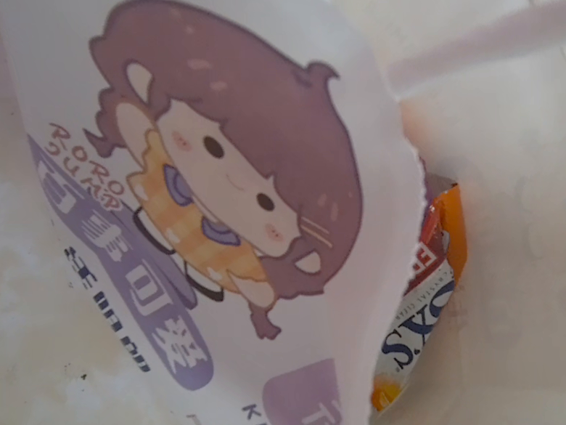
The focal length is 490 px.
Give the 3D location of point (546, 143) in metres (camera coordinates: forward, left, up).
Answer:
(0.194, -0.111, 0.027)

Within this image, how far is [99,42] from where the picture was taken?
10.1 cm

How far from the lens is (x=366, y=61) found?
0.068 m

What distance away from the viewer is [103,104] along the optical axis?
110 millimetres

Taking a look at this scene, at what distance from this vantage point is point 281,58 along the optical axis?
0.075 m

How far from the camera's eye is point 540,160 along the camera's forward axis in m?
0.198

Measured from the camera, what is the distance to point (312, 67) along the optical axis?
73 millimetres

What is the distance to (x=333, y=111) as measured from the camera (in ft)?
0.244

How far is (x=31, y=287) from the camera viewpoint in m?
0.292

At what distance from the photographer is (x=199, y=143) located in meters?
0.096
